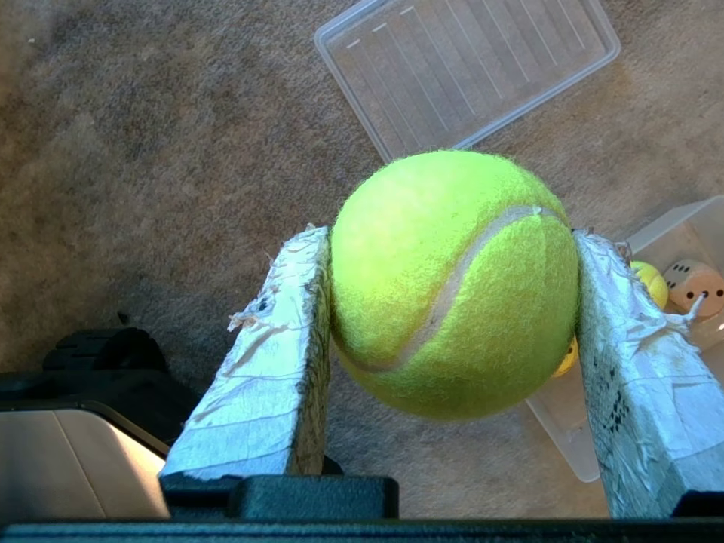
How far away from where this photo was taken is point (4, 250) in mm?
592

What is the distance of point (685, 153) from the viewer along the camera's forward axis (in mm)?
482

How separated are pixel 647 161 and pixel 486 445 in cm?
36.5

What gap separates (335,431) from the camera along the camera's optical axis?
0.56 m

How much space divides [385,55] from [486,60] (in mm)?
107

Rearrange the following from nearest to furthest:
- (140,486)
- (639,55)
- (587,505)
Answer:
(140,486) < (639,55) < (587,505)

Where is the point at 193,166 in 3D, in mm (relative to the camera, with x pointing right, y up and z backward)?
(-185, 116, -552)

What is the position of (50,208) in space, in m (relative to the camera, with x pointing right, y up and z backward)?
(-0.351, 0.071, -0.579)

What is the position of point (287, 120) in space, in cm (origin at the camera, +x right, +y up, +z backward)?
(-8.0, 16.4, -53.3)

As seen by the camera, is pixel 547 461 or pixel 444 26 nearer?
pixel 444 26

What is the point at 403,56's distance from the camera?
19.98 inches

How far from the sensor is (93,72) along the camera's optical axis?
55.3cm

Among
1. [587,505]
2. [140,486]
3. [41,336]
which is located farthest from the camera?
[41,336]

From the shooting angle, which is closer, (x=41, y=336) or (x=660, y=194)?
(x=660, y=194)

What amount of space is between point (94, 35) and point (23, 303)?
31.5cm

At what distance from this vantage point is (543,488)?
0.55m

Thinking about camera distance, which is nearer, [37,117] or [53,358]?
[53,358]

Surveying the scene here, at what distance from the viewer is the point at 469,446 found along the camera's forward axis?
55.0 cm

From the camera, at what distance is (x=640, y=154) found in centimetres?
48.9

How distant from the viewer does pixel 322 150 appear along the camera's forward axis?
1.745 ft

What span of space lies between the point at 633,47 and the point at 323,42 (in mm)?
326

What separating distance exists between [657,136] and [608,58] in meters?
0.10

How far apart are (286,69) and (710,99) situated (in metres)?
0.45
